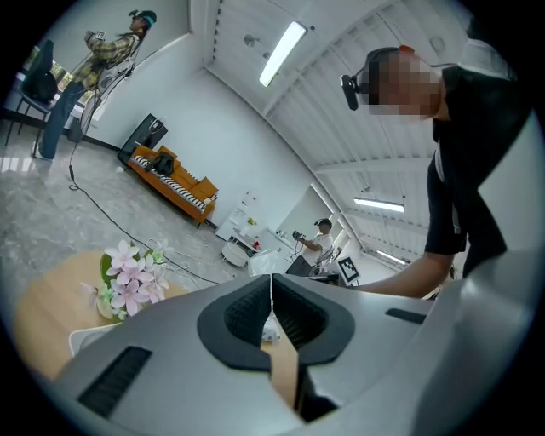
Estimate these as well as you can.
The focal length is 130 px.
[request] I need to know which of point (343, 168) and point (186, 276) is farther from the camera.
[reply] point (343, 168)
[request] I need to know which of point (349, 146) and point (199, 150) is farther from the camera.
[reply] point (199, 150)
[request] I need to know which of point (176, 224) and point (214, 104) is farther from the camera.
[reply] point (214, 104)
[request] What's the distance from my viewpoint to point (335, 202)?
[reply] 388 centimeters
